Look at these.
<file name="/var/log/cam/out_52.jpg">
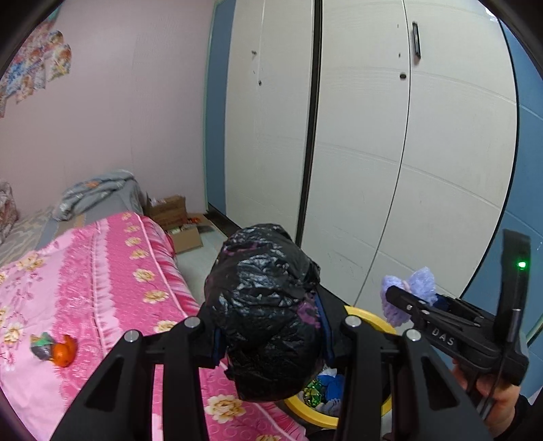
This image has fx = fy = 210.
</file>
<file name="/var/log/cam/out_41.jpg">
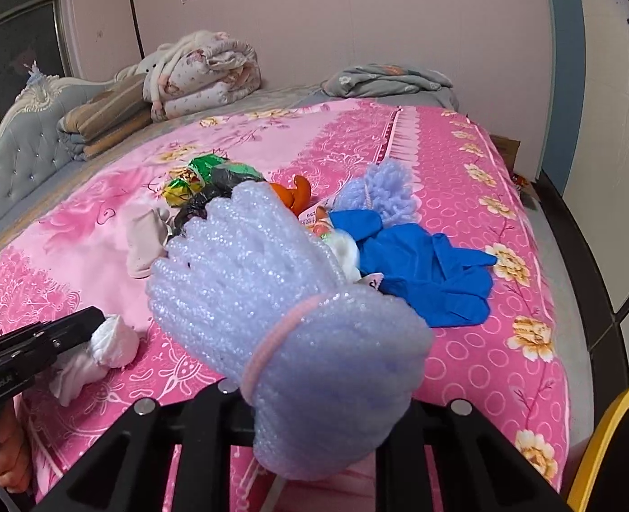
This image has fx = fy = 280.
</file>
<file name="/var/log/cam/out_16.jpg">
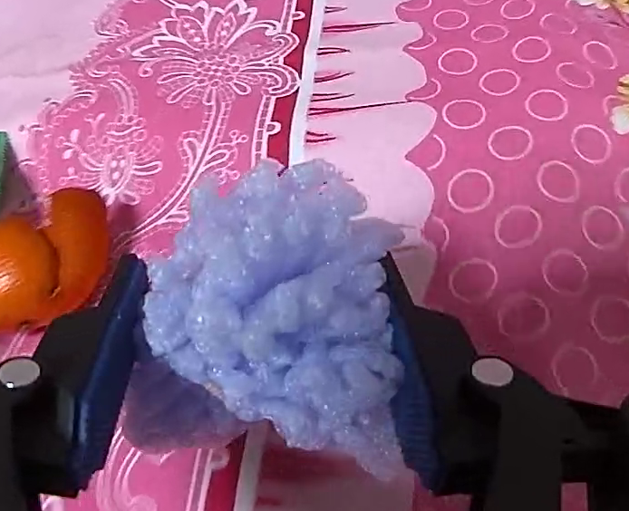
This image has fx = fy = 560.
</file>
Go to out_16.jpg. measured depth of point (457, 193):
17.5 centimeters
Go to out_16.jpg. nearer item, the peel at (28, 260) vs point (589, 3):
the peel at (28, 260)
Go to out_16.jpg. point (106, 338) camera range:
8.8 centimeters
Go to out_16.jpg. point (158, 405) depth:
9.8 centimeters
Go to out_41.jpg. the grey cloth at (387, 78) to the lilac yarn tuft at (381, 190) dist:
104.0 centimeters
